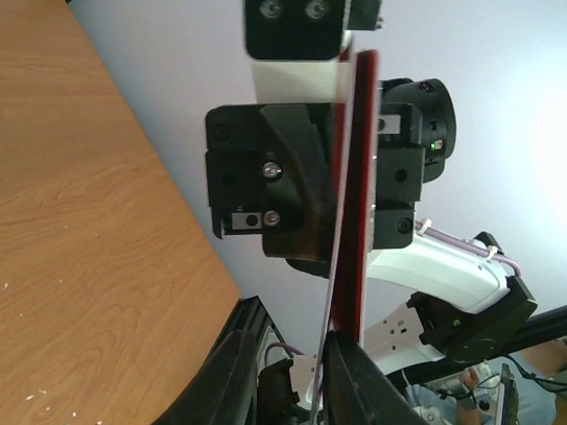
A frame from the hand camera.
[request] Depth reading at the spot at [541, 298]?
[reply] approx. 32.1 inches
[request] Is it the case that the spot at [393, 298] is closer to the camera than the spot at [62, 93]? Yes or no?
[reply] no
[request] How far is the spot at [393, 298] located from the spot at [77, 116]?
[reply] approx. 26.8 inches
